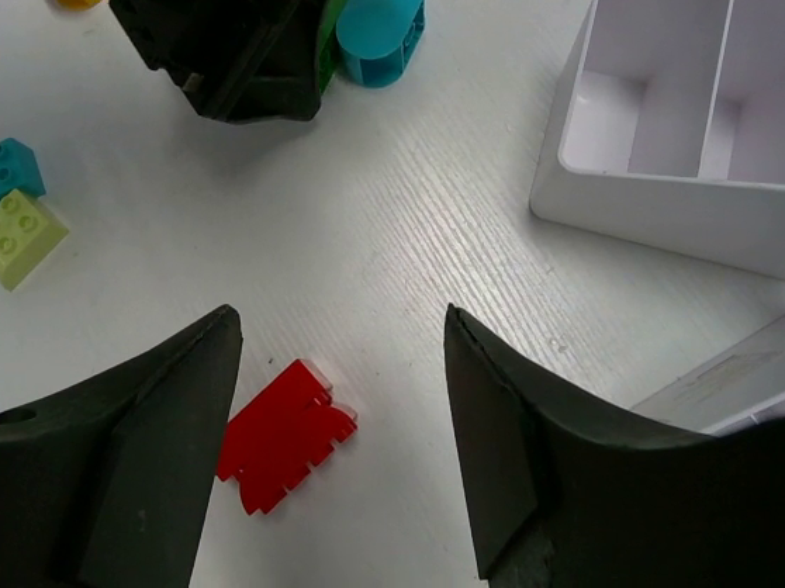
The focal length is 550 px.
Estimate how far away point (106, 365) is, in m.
0.301
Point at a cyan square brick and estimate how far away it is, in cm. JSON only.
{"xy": [2, 170], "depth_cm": 31.1}
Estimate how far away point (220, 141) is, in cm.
32.3
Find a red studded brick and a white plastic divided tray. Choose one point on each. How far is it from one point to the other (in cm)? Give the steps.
Red studded brick: at (283, 436), depth: about 25.4 cm
White plastic divided tray: at (674, 208), depth: about 22.9 cm
Gap in the image plane: about 19.7 cm
Depth gap = 25.4 - 22.9 = 2.5 cm
Total distance = sqrt(gap in the image plane^2 + depth gap^2) = sqrt(19.7^2 + 2.5^2) = 19.9 cm
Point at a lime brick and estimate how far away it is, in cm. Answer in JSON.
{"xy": [17, 234], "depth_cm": 30.2}
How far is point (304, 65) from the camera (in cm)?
25.7
